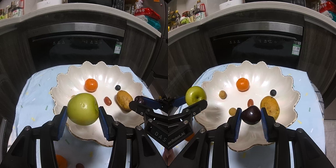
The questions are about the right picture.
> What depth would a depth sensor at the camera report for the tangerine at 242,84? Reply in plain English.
The camera is separated from the tangerine at 242,84 by 25.4 cm.
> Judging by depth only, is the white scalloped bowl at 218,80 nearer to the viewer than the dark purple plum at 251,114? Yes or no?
No.
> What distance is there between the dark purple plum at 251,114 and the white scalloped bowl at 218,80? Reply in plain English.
From the dark purple plum at 251,114 to the white scalloped bowl at 218,80 it is 21.7 cm.
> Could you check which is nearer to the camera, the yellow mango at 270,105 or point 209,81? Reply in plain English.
For the yellow mango at 270,105 versus point 209,81, closer to the camera is the yellow mango at 270,105.
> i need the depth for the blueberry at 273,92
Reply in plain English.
The blueberry at 273,92 has a depth from the camera of 24.1 cm.
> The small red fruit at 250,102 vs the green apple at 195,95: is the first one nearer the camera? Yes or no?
No.
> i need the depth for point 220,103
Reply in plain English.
The depth at point 220,103 is 23.9 cm.
